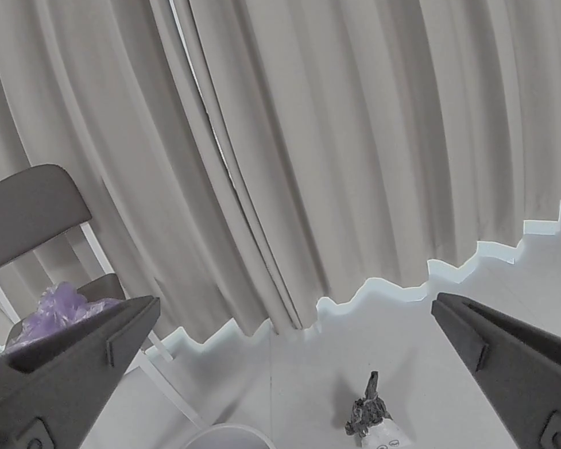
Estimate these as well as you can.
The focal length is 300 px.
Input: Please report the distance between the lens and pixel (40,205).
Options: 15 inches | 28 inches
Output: 28 inches
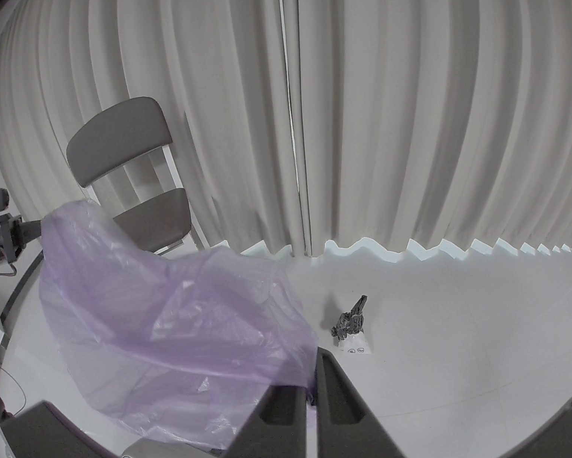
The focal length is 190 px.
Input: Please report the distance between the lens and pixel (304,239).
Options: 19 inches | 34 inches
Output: 34 inches
